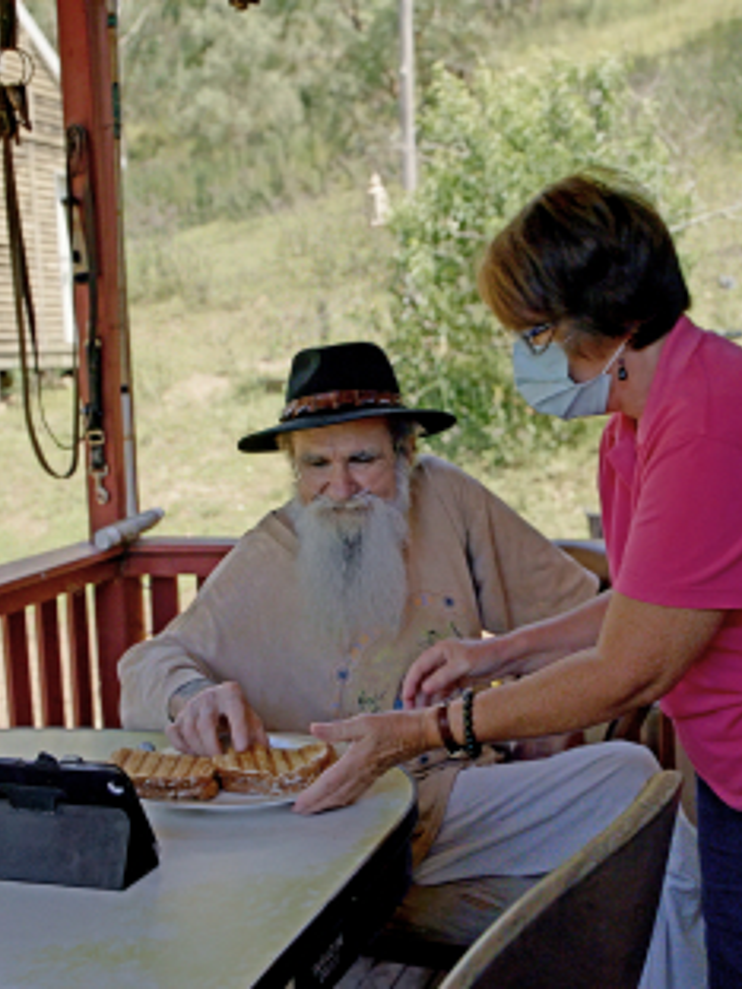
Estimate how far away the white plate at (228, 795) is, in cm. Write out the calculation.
Opposite edges: (153, 801), (326, 744)
Actual size ≈ 23.6 cm
Apparent size = sqrt((326 - 153)^2 + (801 - 744)^2) = 182 px
Focal length ≈ 1260 px
Depth = focal length * actual size / apparent size = 1260 * 23.6 / 182 = 163.4 cm
